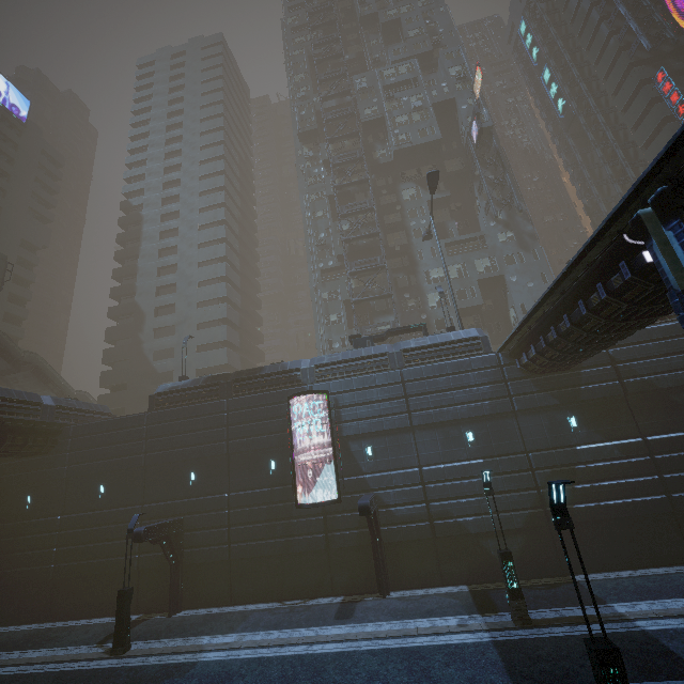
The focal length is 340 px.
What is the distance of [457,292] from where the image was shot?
38.1 meters

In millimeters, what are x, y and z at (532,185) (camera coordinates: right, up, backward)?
(38280, 31417, -68625)

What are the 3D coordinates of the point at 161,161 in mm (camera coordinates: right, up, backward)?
(-28072, 28072, -53312)

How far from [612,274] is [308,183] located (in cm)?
4288

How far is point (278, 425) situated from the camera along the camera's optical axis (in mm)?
22188

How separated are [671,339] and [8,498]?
4436cm

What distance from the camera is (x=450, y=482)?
1942 cm

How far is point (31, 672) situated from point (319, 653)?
1290 cm

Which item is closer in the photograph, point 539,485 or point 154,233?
point 539,485

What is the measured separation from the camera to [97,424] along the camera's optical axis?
2456 centimetres

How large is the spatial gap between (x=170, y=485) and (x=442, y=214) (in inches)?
1608

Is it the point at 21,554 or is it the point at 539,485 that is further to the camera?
the point at 21,554

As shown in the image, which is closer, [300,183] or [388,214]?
[388,214]

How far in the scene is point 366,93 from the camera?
46250 millimetres

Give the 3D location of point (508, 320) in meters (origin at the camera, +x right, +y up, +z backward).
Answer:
(19.01, 2.51, -39.12)

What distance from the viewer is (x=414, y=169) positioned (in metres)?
44.5

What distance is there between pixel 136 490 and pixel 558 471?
25927 millimetres

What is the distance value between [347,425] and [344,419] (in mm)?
445

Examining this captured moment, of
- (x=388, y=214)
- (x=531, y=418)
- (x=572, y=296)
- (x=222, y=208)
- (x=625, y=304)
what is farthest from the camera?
(x=222, y=208)

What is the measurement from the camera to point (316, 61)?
50.7 meters

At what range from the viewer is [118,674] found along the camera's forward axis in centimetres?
1364

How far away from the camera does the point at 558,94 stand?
50750 millimetres

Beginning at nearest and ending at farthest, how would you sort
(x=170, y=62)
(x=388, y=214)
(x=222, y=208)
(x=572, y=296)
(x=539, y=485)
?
(x=572, y=296) < (x=539, y=485) < (x=388, y=214) < (x=222, y=208) < (x=170, y=62)
